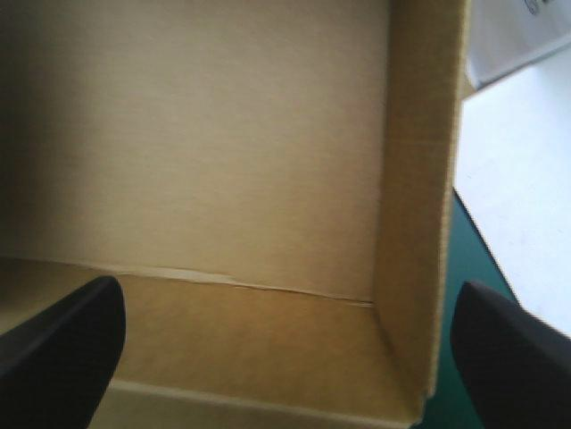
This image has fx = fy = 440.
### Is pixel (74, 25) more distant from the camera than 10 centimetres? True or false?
true

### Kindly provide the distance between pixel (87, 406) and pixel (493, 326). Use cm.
9.5 centimetres

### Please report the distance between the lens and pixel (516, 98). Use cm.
34.5 centimetres

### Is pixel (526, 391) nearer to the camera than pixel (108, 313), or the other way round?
pixel (526, 391)

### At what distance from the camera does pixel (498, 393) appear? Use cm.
10.0 centimetres

